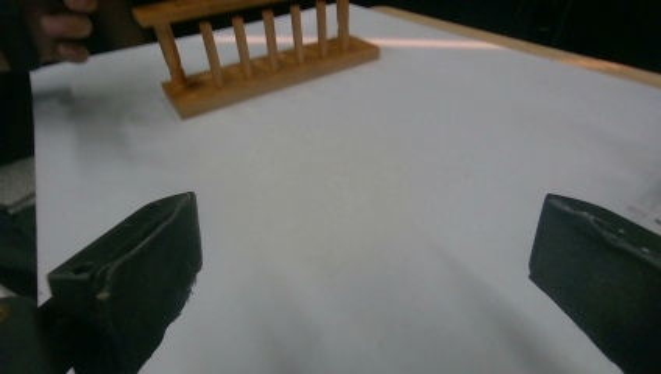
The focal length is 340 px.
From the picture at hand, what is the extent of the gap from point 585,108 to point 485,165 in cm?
13.8

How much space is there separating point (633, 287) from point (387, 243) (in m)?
0.133

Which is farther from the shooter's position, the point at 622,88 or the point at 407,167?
the point at 622,88

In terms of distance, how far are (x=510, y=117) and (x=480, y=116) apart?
0.080 feet

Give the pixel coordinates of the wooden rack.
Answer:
(265, 58)

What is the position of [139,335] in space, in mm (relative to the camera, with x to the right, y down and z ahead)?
(-36, 28, 63)

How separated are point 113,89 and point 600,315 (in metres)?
0.458

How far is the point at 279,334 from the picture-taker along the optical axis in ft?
0.508

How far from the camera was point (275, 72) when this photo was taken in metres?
0.355

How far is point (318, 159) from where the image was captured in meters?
0.258

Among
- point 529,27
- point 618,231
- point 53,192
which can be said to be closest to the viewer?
point 618,231

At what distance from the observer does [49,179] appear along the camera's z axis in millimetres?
256

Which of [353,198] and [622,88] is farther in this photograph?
[622,88]

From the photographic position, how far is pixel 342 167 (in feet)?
0.817

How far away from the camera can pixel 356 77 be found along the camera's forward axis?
37.4cm

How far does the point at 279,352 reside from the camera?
14.8 centimetres

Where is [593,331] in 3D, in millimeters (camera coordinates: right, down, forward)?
(55, 30, 70)

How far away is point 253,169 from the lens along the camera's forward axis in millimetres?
253
